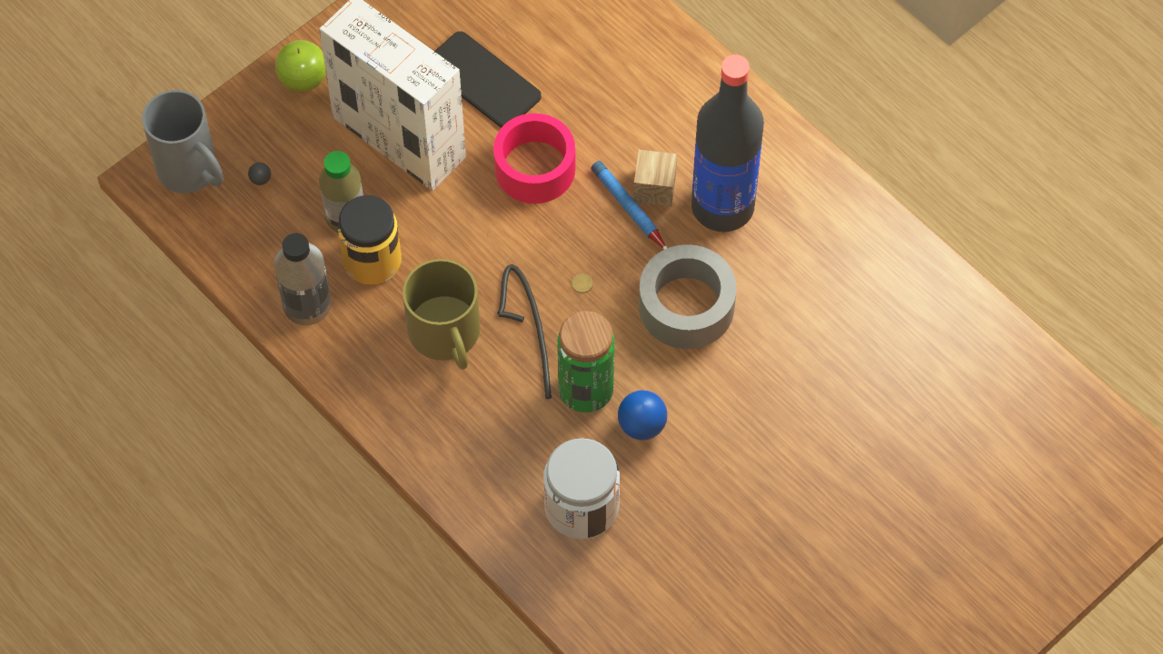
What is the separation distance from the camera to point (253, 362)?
4019mm

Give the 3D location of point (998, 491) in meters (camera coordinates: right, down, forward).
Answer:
(0.472, 0.186, 3.038)

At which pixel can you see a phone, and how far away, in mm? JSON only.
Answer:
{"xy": [488, 80], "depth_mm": 3284}

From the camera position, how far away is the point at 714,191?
122.66 inches

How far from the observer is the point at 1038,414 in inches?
121.37

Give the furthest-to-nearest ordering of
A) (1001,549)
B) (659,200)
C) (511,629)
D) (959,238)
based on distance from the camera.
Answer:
(959,238), (511,629), (659,200), (1001,549)

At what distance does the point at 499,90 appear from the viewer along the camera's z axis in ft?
10.752

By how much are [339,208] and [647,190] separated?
364mm

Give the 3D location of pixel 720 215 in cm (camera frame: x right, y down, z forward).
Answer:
(16.3, -13.1, 316.1)

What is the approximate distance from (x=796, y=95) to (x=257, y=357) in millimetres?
944

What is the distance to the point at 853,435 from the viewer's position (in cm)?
307.1

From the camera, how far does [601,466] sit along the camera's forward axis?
294.3 cm

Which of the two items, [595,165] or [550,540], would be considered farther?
[595,165]

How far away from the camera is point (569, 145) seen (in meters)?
3.194

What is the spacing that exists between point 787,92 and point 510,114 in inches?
41.97

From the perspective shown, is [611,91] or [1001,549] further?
[611,91]

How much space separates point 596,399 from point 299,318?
1.194 ft

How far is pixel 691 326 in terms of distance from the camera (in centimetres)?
308.2
